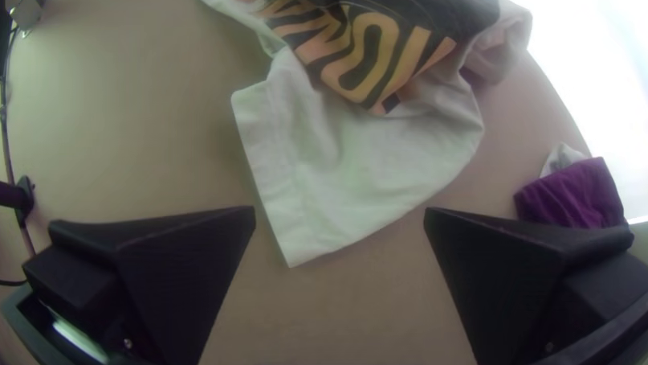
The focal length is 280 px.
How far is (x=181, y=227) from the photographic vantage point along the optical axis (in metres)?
0.065

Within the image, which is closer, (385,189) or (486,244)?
(486,244)

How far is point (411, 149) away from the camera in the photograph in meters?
0.269

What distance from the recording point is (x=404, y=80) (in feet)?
0.701

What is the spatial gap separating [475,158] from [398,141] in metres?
0.100

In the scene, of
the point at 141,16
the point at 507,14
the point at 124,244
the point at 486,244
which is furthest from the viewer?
the point at 141,16

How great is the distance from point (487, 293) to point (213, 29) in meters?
0.322

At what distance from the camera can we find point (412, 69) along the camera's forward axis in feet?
0.683

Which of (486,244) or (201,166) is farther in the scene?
(201,166)

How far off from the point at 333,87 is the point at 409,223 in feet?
0.484

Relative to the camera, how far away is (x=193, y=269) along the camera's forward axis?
0.070 metres

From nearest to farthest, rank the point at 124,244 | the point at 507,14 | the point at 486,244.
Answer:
1. the point at 124,244
2. the point at 486,244
3. the point at 507,14

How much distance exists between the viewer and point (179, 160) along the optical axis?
23.0 cm

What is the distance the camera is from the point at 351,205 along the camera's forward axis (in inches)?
9.74

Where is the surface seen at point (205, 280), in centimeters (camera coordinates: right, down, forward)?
(-3.6, 3.1, 7.6)

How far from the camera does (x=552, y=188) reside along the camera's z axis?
0.253 metres

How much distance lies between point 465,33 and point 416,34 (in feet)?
0.152

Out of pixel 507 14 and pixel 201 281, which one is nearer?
pixel 201 281

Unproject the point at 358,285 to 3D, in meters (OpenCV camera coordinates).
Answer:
(0.030, 0.095, 0.240)

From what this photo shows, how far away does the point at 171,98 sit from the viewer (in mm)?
236

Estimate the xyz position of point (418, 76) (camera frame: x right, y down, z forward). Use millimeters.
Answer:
(91, -100, 239)

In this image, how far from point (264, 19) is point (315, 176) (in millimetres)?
163

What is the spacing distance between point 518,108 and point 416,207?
224 mm
